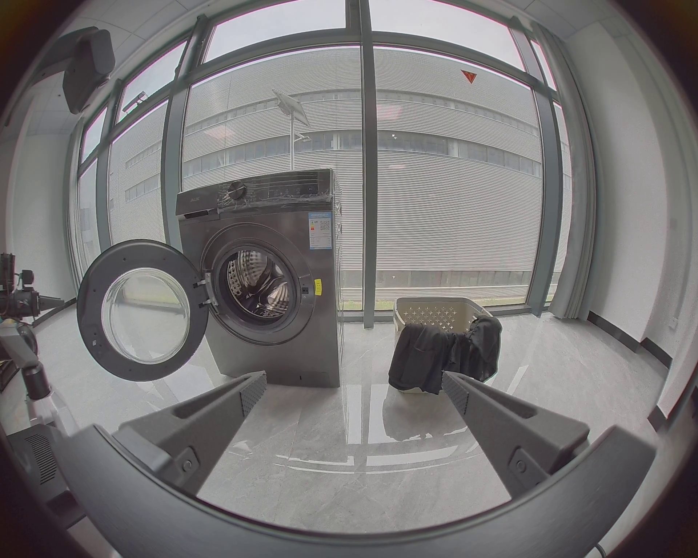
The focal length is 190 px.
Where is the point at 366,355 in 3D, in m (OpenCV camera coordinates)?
(0.097, 0.415, 0.975)

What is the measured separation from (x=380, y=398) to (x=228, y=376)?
2.377ft

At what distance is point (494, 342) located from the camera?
55.4cm

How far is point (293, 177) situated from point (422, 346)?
25.69 inches

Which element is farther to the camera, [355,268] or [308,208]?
[355,268]

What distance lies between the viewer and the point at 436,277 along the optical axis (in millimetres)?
1275

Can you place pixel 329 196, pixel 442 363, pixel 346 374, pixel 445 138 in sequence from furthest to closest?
pixel 445 138
pixel 346 374
pixel 442 363
pixel 329 196

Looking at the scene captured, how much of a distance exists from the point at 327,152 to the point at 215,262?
92.2cm

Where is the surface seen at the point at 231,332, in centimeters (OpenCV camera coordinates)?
(-47.9, 22.1, 67.3)

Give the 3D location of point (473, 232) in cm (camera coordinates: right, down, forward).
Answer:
(87.5, -32.6, 116.4)

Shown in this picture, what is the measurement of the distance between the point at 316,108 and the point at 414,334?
4.592 feet

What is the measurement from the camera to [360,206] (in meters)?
1.127

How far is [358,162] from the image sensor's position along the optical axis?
104.8 cm

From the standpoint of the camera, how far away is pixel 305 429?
1.850 ft

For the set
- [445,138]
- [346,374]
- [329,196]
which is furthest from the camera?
[445,138]

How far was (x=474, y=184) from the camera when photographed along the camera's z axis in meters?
1.055

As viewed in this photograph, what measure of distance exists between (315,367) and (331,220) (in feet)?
1.845

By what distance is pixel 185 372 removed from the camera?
0.741m

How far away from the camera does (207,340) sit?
0.695m

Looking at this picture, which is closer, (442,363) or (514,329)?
(442,363)

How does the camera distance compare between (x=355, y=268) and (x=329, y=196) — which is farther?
(x=355, y=268)

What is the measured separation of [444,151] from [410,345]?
118.8 cm

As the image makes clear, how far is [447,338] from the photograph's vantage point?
574 mm
